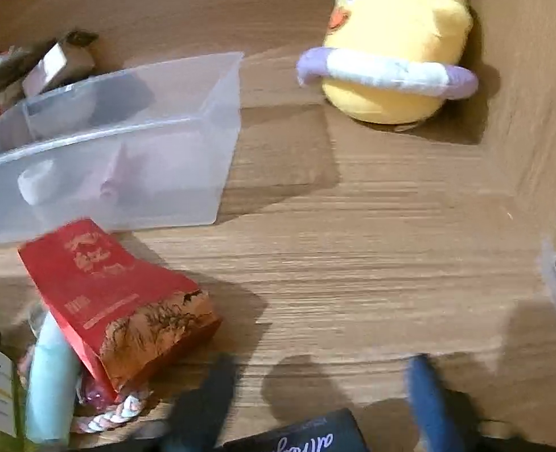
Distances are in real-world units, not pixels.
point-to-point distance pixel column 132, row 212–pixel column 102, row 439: 13.6 centimeters
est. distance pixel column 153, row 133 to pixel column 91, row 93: 19.9 centimeters
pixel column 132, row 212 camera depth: 21.0 centimeters
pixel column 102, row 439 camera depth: 11.3 centimeters
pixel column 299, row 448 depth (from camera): 8.8 centimeters
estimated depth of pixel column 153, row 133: 17.3 centimeters
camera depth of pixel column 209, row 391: 8.6 centimeters
